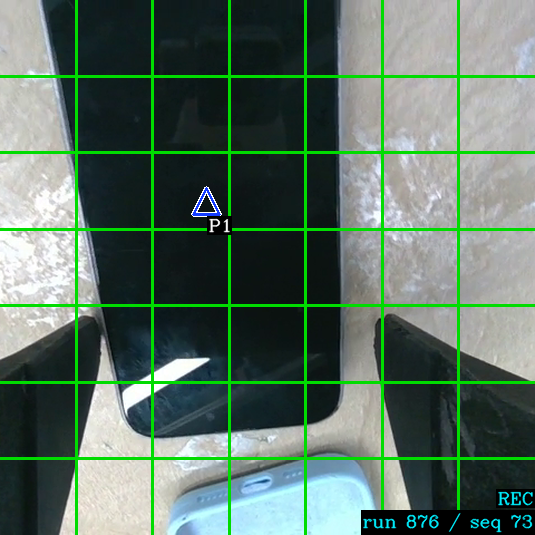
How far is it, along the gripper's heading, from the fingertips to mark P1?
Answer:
0.7in
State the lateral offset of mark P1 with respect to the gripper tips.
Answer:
left by 0.3in
